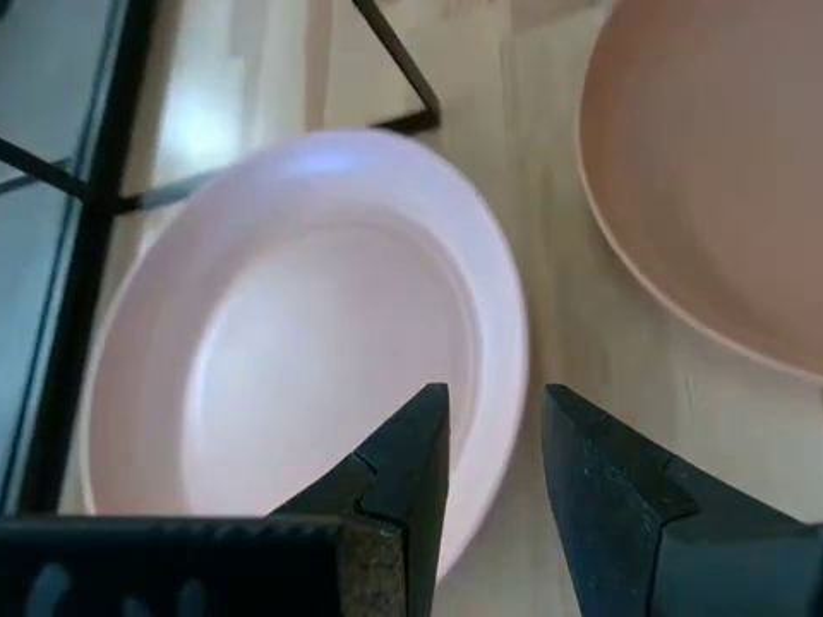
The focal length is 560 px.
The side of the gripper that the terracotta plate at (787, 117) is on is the right.
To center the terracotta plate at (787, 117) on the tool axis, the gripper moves 0.102 meters to the right and 0.054 meters up.
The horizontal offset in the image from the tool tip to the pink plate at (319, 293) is 0.068 meters to the left.
